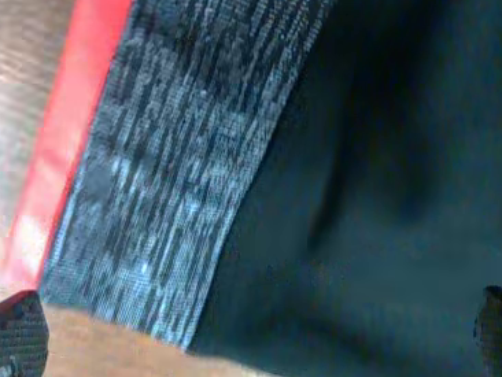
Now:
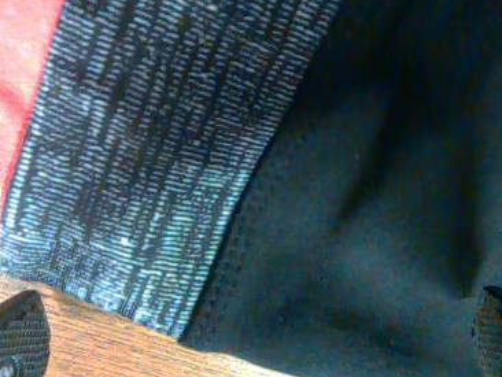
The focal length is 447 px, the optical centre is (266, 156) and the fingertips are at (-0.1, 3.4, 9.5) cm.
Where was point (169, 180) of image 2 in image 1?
[177, 218]
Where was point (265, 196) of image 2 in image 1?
[248, 228]
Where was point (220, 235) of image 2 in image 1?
[216, 258]
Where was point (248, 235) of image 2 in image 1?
[237, 258]
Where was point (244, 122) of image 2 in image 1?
[231, 170]
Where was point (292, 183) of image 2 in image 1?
[269, 216]
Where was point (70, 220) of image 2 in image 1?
[102, 254]
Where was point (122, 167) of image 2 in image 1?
[142, 210]
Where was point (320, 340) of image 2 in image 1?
[301, 344]
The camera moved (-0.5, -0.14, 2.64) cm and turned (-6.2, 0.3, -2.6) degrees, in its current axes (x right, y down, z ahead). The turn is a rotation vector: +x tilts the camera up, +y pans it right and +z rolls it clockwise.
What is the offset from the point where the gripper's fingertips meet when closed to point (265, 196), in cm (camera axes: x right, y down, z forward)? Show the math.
Match in image 1: (248, 228)
Lens distortion: small
Corrected for the turn = (248, 228) rotated by (6.2, -0.3, 2.6) degrees = (244, 178)
Parallax in x = 244 - 265 = -21 px
Pixels from centre = 244 - 266 = -22 px
Depth = (focal length * move right - pixels from centre * move ahead) / parallax = (447 * (-0.5) - (-22) * 2.64) / (-21) = (-223.5 - (-58.08)) / (-21) = -165.42 / (-21) = 7.9 cm
Right of the camera = (x - centre x) * depth / focal length = (265 - 266) * 7.9 / 447 = 0.0 cm
Down from the camera = (y - centre y) * depth / focal length = (196 - 156) * 7.9 / 447 = 0.7 cm
From the fingertips = (right, down, depth) - fingertips = (0.0, 0.7, 7.9) - (-0.1, 3.4, 9.5) = (0.1, -2.7, -1.6) cm
Would closing now pinch that exact spot? no
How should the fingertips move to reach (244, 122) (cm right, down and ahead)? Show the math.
Match in image 1: (231, 170)
Lens distortion: small
Corrected for the turn = (231, 170) rotated by (6.2, -0.3, 2.6) degrees = (229, 120)
Parallax in x = 229 - 244 = -15 px
Pixels from centre = 229 - 266 = -37 px
Depth = (focal length * move right - pixels from centre * move ahead) / parallax = (447 * (-0.5) - (-37) * 2.64) / (-15) = (-223.5 - (-97.68)) / (-15) = -125.82 / (-15) = 8.4 cm
Right of the camera = (x - centre x) * depth / focal length = (244 - 266) * 8.4 / 447 = -0.4 cm
Down from the camera = (y - centre y) * depth / focal length = (122 - 156) * 8.4 / 447 = -0.6 cm
From the fingertips = (right, down, depth) - fingertips = (-0.4, -0.6, 8.4) - (-0.1, 3.4, 9.5) = (-0.3, -4.0, -1.1) cm
Would closing now pinch that exact spot? no
